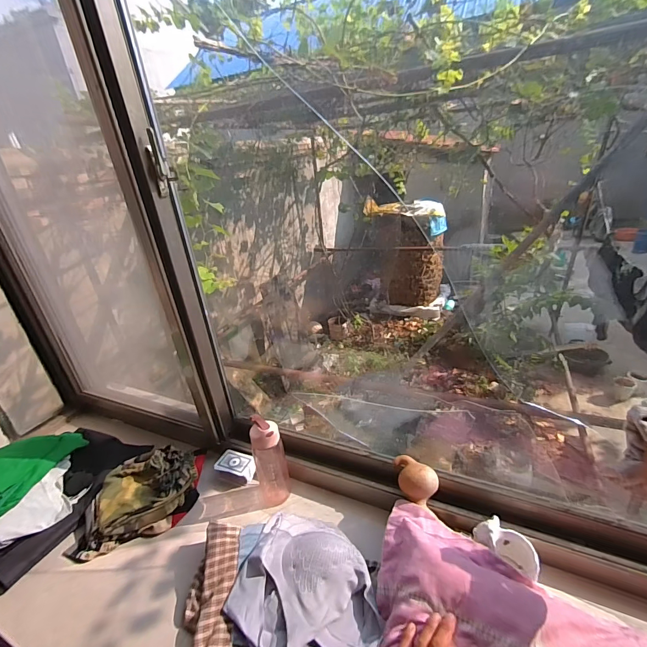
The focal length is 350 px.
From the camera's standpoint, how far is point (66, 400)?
3.656ft

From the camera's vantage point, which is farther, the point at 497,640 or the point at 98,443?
the point at 98,443

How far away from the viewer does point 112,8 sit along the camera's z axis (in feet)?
1.79

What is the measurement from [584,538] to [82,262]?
7.848 feet

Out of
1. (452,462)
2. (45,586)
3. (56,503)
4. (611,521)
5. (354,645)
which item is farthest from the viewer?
(452,462)

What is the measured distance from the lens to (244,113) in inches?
95.81

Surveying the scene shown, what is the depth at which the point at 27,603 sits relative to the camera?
631 mm

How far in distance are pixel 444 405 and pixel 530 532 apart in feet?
7.30

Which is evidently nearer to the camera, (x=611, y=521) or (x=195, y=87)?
(x=611, y=521)

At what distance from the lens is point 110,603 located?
61.9 centimetres

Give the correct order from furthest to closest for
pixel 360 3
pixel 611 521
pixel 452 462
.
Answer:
pixel 452 462 > pixel 360 3 > pixel 611 521

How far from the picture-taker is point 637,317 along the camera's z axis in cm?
169.9

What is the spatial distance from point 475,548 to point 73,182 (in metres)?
2.36

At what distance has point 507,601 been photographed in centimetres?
48.8

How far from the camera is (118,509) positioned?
72.5 cm

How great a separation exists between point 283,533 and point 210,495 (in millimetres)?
244

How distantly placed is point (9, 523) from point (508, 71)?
2.31 meters

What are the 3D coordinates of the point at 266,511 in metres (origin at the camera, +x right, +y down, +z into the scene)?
(-0.125, 0.409, 0.766)

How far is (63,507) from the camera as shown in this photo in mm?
769

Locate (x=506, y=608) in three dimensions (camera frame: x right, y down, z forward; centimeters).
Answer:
(25.2, 39.2, 48.2)

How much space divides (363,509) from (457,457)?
1.98 m

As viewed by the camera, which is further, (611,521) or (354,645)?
(611,521)

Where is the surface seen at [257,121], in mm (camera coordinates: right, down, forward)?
(-478, -1462, 2535)
